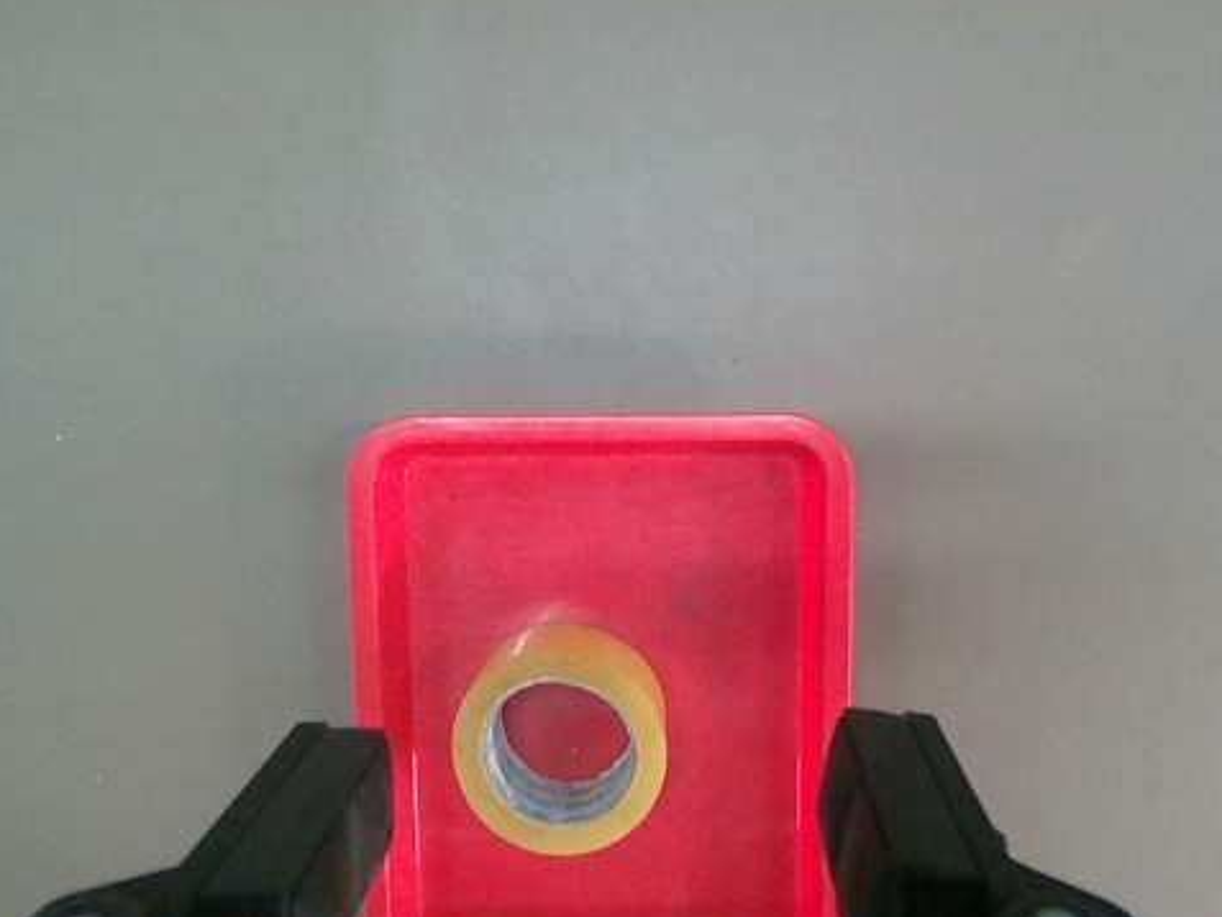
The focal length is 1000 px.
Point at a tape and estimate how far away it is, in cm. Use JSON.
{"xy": [549, 815], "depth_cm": 52.4}
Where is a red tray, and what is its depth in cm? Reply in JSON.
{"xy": [690, 536], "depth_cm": 55.0}
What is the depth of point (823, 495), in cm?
52.7
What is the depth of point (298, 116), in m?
0.529
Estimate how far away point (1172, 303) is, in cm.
54.2
